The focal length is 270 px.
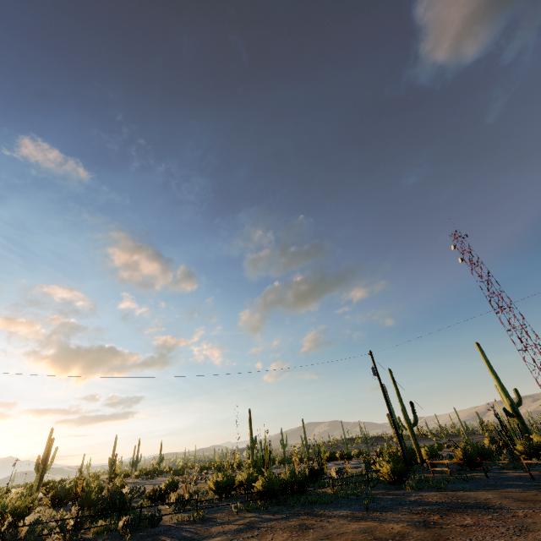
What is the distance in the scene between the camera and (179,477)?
5581 cm

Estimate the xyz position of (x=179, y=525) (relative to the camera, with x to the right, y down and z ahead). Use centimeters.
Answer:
(-433, 1213, 1288)

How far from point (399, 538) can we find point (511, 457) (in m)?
21.8

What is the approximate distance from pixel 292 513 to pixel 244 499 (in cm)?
740

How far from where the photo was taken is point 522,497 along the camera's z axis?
11070mm

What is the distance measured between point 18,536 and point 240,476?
14.8m

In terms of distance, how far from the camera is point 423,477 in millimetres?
16625

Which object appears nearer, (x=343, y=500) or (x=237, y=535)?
(x=237, y=535)

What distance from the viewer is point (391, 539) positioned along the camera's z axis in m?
7.77

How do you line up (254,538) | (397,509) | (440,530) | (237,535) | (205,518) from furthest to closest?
(205,518), (397,509), (237,535), (254,538), (440,530)

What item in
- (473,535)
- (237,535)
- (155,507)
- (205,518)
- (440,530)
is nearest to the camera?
(473,535)

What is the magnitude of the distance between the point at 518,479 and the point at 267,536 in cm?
1459

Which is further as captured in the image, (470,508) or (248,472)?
(248,472)

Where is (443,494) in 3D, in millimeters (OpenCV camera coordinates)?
(8133, 10559, 12727)

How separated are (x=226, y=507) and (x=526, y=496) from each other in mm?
14641

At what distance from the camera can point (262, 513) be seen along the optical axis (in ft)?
43.9

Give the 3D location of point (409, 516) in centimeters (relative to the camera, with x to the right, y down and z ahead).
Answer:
(509, 902, 990)

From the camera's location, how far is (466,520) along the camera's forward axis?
853cm

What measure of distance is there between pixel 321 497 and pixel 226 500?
24.3ft

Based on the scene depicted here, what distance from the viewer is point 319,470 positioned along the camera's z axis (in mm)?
21188

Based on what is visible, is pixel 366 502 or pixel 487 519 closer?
pixel 487 519

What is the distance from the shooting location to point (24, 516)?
15906 mm

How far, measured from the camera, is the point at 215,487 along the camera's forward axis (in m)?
18.9
